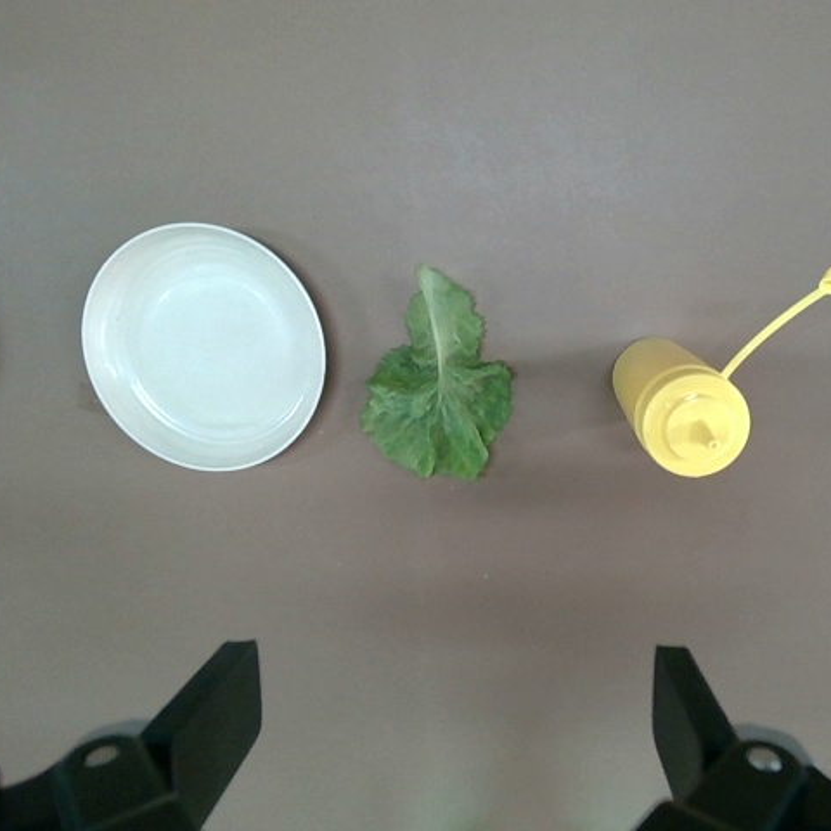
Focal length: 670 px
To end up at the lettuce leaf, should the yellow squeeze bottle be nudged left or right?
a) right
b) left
b
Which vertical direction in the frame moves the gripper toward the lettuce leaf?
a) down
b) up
b
